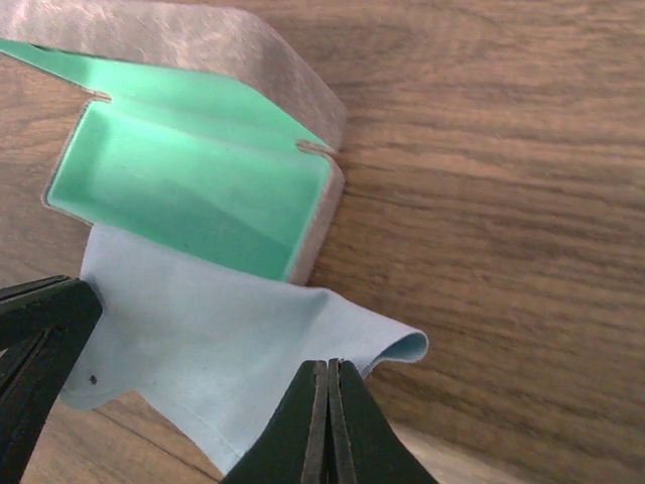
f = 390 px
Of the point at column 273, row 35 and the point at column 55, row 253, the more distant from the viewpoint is the point at column 55, row 253.
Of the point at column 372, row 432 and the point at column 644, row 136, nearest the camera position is the point at column 372, row 432.
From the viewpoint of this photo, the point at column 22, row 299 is 113 millimetres away.
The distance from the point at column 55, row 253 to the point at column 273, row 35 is 199 millimetres.
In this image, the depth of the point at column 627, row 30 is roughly 134 millimetres.
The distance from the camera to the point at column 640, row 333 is 115 millimetres.
